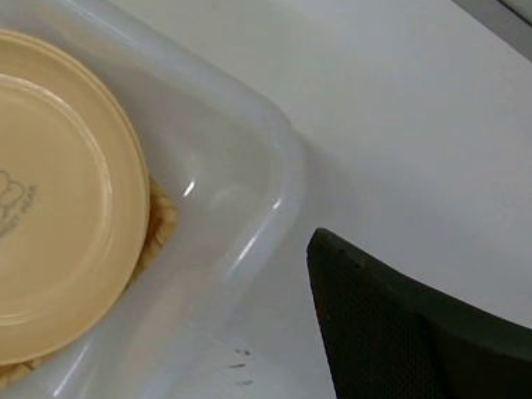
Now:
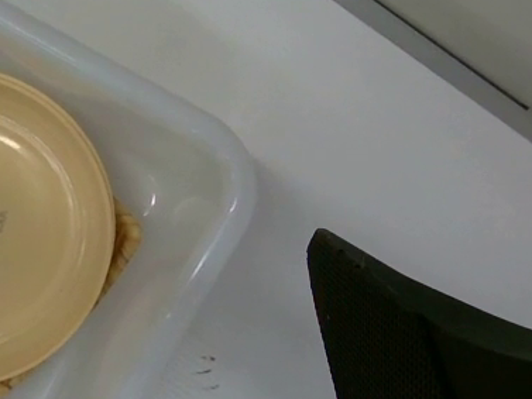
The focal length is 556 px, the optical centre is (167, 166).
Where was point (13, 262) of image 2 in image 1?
[41, 239]
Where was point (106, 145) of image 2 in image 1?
[145, 120]
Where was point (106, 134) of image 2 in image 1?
[146, 108]
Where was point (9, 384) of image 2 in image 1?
[30, 365]
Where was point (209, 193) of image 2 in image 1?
[254, 180]
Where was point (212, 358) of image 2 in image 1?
[246, 352]
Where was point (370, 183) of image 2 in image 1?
[433, 176]
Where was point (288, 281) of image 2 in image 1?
hidden
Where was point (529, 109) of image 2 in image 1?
out of view
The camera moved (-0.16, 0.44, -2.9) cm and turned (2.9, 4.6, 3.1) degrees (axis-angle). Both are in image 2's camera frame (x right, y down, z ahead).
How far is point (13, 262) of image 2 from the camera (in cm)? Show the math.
Match in image 1: (41, 239)
Lens distortion: small
Corrected for the turn = (41, 239) rotated by (-2.9, -4.6, -3.1) degrees = (-3, 278)
Disparity in x = -3 − 13 = -16 px
Pixels from centre = -3 − 167 = -170 px
Depth = (focal length × move right − pixels from centre × move ahead) / disparity = (556 × (-0.16) − (-170) × (-2.9)) / (-16) = (-88.96 − 493) / (-16) = -581.96 / (-16) = 36.4 cm
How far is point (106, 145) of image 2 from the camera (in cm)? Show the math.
Match in image 1: (145, 120)
Lens distortion: small
Corrected for the turn = (145, 120) rotated by (-2.9, -4.6, -3.1) degrees = (98, 151)
Disparity in x = 98 − 106 = -8 px, too small to triangulate
Depth ≈ 39.8 cm
